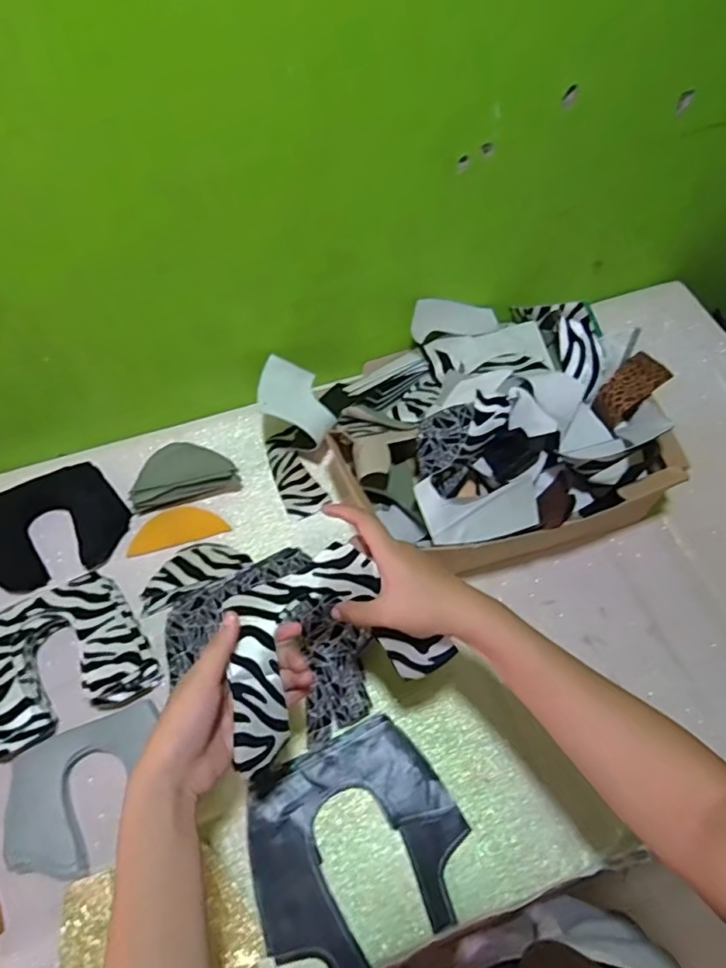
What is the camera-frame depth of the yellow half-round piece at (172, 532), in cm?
67.1
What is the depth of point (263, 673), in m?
0.42
